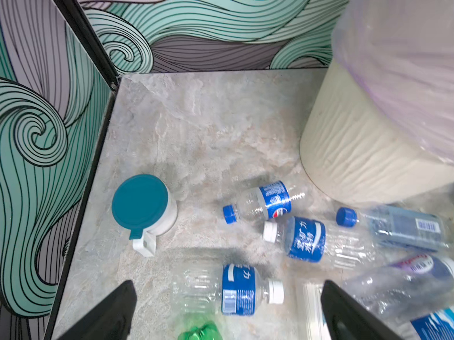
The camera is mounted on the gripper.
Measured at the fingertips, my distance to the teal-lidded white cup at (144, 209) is 23.7 centimeters.
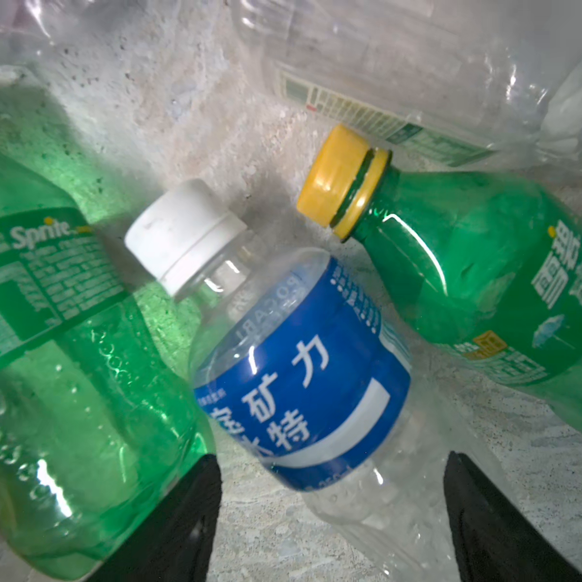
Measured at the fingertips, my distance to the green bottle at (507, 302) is 6.9 centimeters.
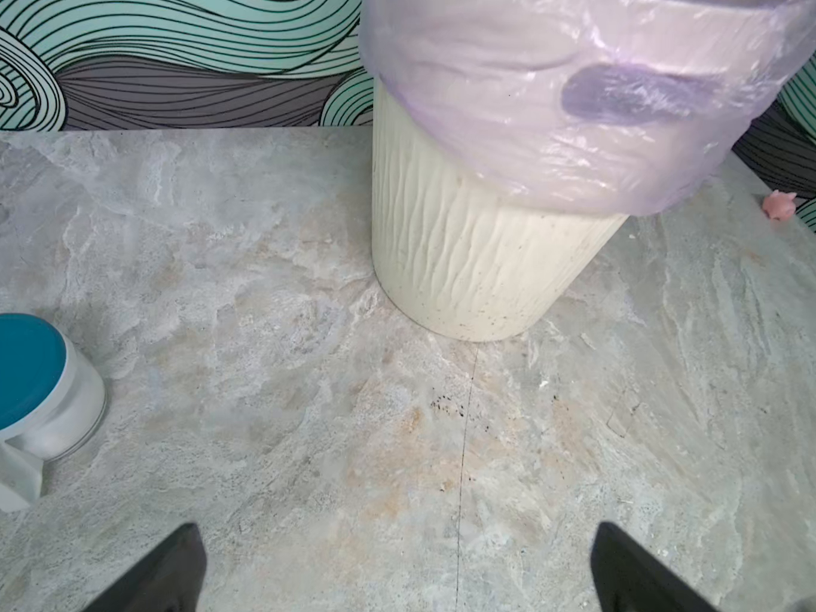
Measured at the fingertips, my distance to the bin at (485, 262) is 24.7 centimeters.
